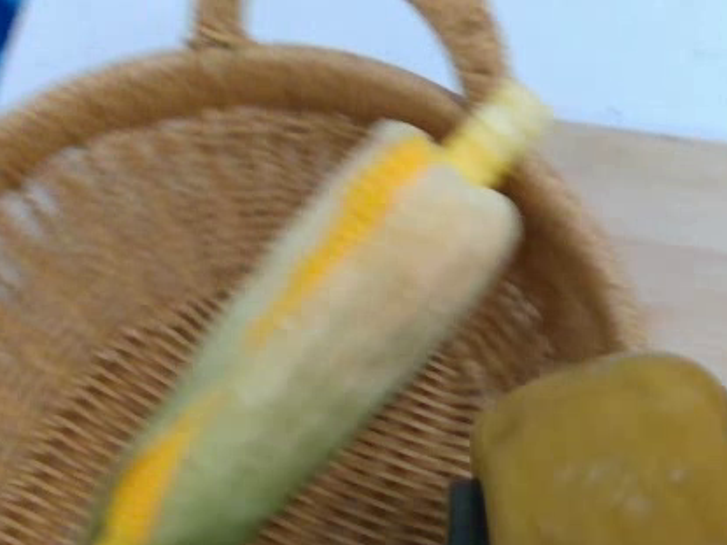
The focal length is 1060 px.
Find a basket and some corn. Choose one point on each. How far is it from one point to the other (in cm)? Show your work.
Basket: at (21, 307), depth ≈ 37.3 cm
Corn: at (319, 361), depth ≈ 29.8 cm
Difference in the image plane ≈ 11.5 cm
Depth difference = 37.3 - 29.8 = 7.5 cm
Total distance = √(difference in the image plane² + depth difference²) = √(11.5² + 7.5²) = 13.7 cm
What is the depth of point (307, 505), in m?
0.354
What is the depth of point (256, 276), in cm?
31.0
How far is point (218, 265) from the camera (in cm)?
38.9
